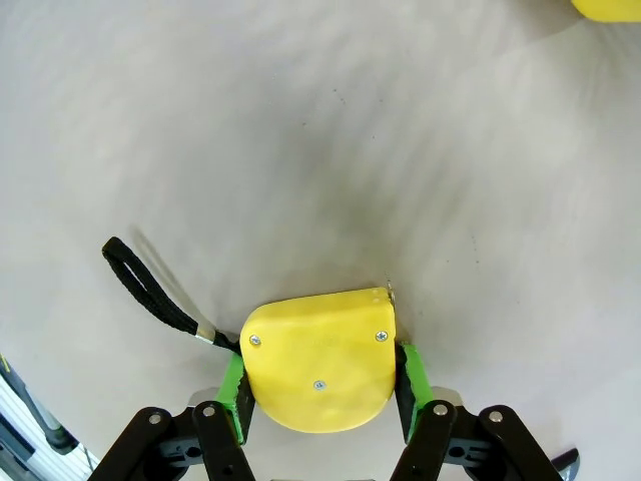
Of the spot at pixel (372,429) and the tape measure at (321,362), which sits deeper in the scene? I'd go with the spot at pixel (372,429).
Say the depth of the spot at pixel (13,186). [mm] The spot at pixel (13,186) sits about 132 mm away.
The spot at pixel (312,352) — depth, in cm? Depth: 12.0 cm.
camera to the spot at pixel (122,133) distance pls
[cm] About 12.6 cm.
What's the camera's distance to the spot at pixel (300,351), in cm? Its depth is about 12.0 cm.
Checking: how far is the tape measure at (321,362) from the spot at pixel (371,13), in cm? About 12.5 cm apart.
